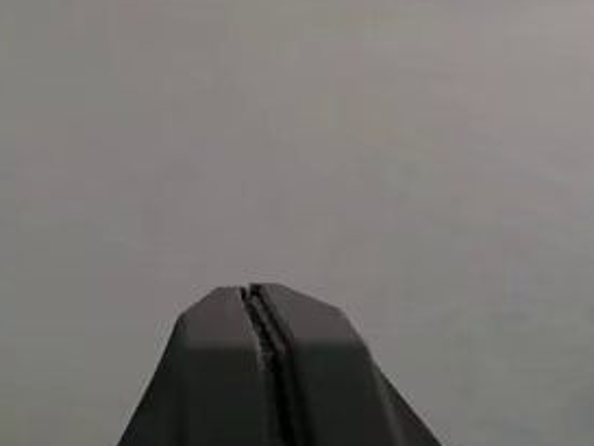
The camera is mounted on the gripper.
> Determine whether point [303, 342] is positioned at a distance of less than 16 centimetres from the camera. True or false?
True
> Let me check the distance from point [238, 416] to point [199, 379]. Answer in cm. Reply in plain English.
It's about 0.5 centimetres.
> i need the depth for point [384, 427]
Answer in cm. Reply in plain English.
6.9 centimetres, roughly.
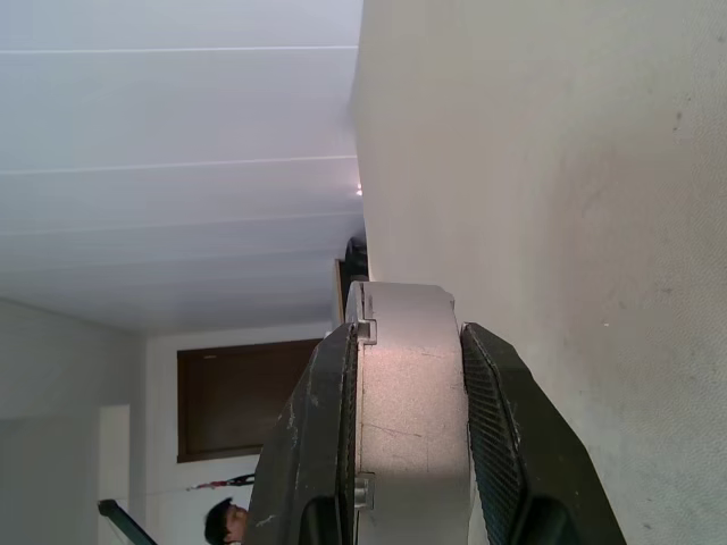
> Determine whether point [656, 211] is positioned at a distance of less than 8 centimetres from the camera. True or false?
False
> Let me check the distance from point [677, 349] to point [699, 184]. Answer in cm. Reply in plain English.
It's about 5.0 centimetres.
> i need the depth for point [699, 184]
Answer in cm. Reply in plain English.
12.4 centimetres, roughly.
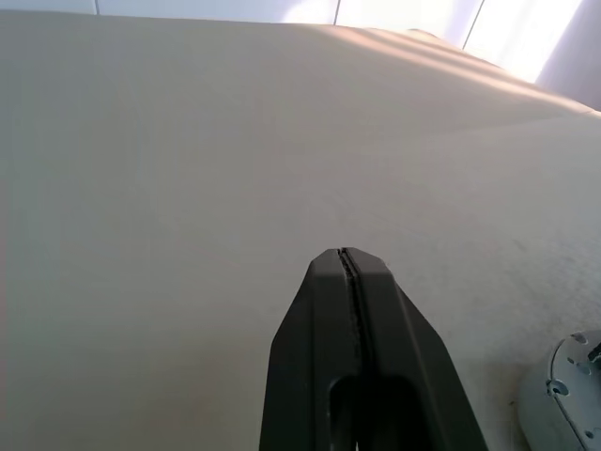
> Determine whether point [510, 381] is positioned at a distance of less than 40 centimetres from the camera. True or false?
True
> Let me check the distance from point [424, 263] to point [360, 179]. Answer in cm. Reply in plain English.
It's about 9.4 centimetres.
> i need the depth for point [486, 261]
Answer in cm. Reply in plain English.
25.9 centimetres, roughly.
